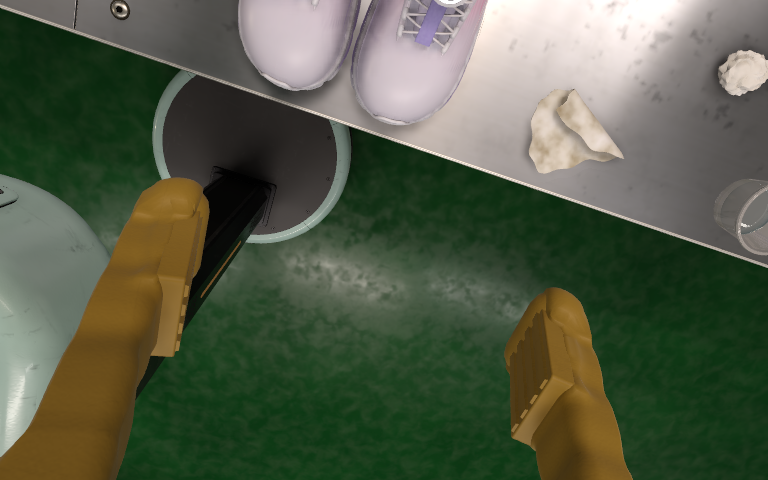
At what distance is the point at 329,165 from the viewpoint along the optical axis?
39.43 inches

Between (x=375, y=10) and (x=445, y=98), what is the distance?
0.283 ft

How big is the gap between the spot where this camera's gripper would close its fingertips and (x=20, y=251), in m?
0.163

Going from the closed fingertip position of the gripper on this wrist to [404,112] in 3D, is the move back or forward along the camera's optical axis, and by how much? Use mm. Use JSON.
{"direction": "forward", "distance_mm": 224}

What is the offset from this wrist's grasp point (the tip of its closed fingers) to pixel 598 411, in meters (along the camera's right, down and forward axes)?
(0.051, 0.026, -0.036)

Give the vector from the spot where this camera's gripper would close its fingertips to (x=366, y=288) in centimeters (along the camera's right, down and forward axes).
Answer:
(-4.7, 13.0, 120.0)

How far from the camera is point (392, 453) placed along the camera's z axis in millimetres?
1562

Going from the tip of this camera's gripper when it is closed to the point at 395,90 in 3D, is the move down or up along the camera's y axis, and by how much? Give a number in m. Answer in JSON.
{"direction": "up", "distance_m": 0.124}

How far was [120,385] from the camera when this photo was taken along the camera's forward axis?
0.226ft

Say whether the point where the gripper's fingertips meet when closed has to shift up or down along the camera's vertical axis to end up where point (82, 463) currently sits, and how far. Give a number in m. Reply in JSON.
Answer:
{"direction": "down", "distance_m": 0.017}

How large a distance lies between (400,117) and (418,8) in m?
0.080

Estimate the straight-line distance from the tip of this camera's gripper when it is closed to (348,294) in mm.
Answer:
1218

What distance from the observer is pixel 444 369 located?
1.445 meters

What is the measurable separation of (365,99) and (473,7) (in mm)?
102

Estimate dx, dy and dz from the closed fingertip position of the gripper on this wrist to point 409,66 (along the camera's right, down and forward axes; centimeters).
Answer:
(2.3, -13.8, 20.1)

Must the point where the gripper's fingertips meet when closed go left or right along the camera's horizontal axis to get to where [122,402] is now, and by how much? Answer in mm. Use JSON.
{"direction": "left", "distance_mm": 34}

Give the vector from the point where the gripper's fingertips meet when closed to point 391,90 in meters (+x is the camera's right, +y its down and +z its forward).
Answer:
(0.010, -0.124, 0.212)

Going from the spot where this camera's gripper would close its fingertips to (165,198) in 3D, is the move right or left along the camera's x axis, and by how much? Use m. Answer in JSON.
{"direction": "left", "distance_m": 0.048}

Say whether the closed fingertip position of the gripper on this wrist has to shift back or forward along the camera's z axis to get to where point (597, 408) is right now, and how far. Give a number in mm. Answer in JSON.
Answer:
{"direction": "back", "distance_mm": 35}

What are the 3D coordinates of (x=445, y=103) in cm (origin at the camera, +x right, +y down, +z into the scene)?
(5.2, -11.5, 38.6)
